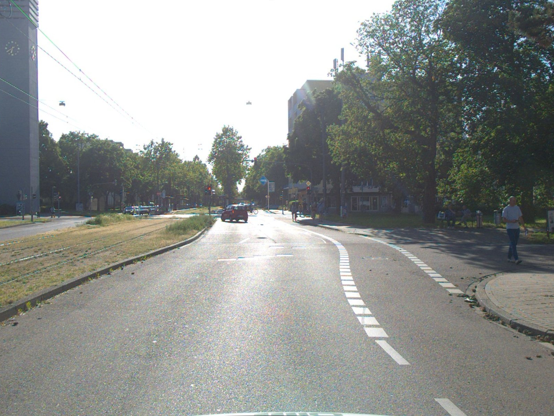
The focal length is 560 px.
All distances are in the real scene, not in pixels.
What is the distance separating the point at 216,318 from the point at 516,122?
28.9 meters

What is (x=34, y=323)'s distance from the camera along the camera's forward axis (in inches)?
286

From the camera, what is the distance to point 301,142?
59.8 metres

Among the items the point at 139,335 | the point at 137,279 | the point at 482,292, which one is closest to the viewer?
the point at 139,335

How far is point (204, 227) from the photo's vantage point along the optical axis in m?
33.8

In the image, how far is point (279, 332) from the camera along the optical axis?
22.8 feet

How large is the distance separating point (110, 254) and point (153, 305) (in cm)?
840

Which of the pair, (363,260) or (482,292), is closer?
(482,292)

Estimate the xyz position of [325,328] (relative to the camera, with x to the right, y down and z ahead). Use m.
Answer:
(0.62, 1.48, 7.23)

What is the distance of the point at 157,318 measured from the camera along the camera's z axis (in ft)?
25.4

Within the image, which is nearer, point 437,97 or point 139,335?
point 139,335

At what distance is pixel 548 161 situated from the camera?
2966 centimetres

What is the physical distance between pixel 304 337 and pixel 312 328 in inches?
17.8

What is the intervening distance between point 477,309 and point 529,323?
1.31m

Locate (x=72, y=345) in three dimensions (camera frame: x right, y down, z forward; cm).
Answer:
(-225, 144, 614)

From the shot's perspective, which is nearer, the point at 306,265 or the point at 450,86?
the point at 306,265

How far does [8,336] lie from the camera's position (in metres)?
6.44

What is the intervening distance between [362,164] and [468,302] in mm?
29615

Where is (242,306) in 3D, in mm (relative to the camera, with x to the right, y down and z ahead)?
(-523, 1432, 8513)

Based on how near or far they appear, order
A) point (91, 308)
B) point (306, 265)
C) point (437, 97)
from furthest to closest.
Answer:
1. point (437, 97)
2. point (306, 265)
3. point (91, 308)

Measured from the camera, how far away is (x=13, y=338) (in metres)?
6.39

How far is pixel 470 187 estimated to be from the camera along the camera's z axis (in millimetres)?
40477

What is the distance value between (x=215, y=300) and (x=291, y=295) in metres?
1.41
